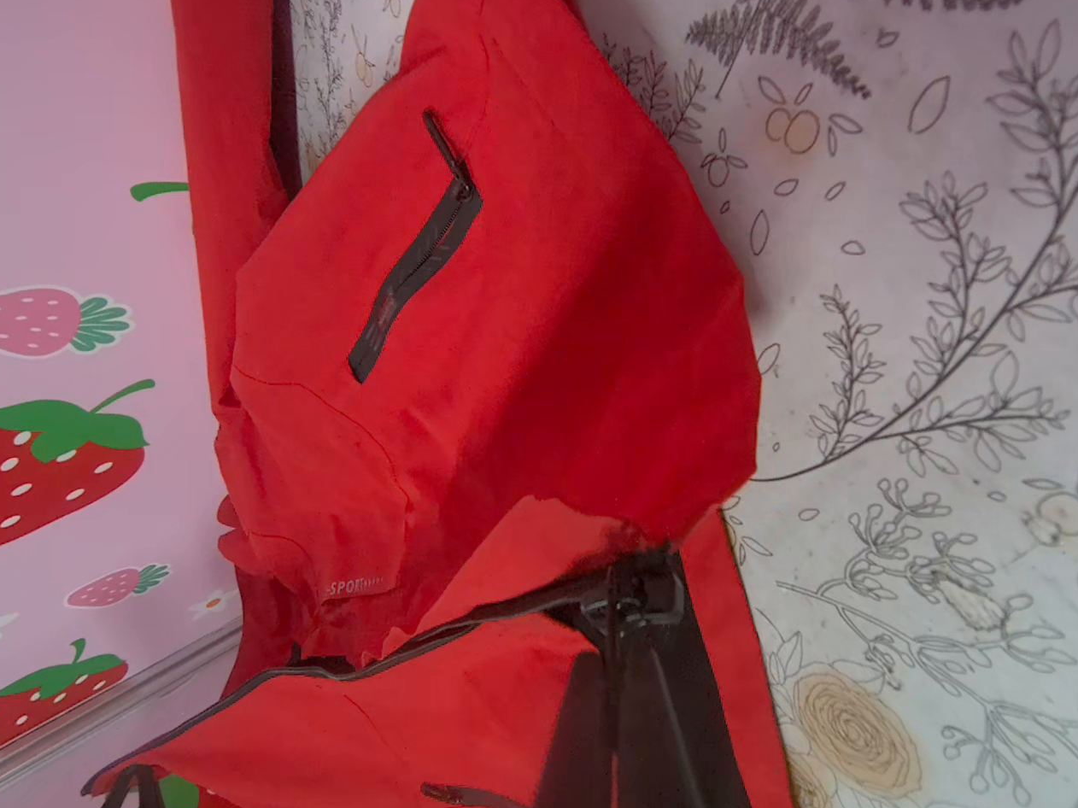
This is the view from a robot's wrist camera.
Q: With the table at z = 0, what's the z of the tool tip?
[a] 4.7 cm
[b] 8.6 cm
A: b
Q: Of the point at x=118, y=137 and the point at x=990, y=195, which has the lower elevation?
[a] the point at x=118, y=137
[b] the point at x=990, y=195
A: b
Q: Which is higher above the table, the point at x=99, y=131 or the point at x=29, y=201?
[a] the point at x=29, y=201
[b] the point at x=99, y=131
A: a
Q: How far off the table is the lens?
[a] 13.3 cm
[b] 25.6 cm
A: a
